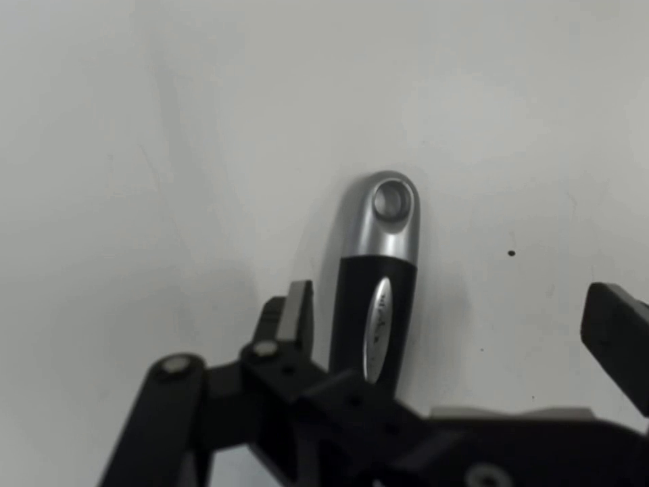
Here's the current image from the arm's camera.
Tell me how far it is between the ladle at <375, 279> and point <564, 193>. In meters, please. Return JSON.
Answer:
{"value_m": 0.096}
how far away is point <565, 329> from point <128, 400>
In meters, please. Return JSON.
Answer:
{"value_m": 0.184}
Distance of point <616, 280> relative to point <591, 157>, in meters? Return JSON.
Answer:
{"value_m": 0.056}
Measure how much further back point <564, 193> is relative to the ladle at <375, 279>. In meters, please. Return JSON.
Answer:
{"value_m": 0.031}
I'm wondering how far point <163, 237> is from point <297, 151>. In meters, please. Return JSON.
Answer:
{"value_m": 0.061}
